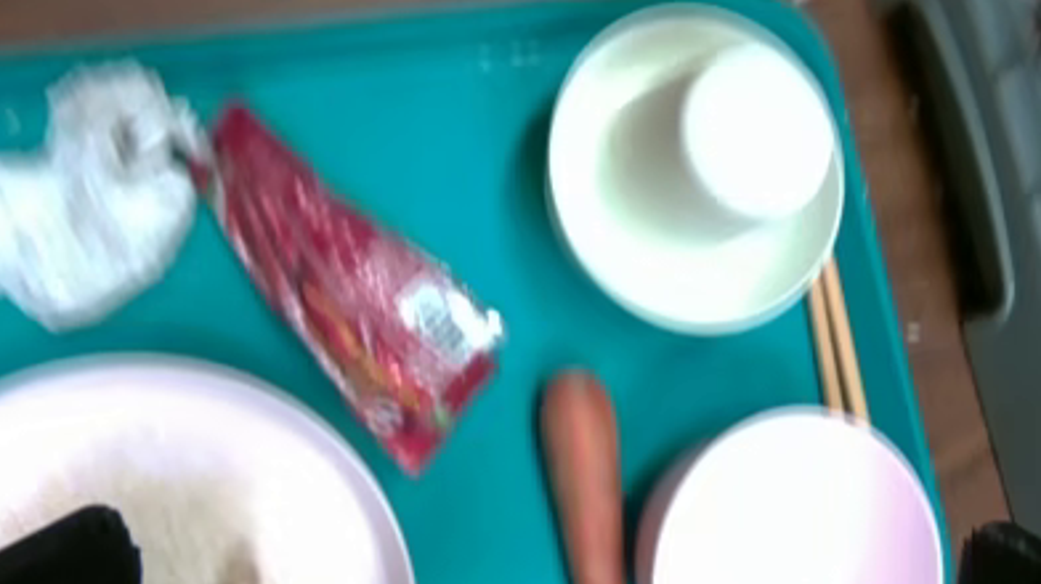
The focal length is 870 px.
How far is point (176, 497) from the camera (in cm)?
28.8
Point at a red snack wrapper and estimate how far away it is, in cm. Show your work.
Pixel: (397, 327)
Opposite edges: (214, 179), (464, 404)
Size in the image = √((464 − 214)² + (404 − 179)²) = 336 px
Actual size ≈ 12.0 cm
Depth = focal length × actual size ÷ size in the image = 870 × 12.0 ÷ 336 = 31.1 cm
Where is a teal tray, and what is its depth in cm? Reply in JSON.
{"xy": [407, 96], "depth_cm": 34.0}
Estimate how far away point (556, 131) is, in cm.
30.5
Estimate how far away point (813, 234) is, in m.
0.324
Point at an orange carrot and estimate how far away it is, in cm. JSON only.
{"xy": [580, 423], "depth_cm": 31.5}
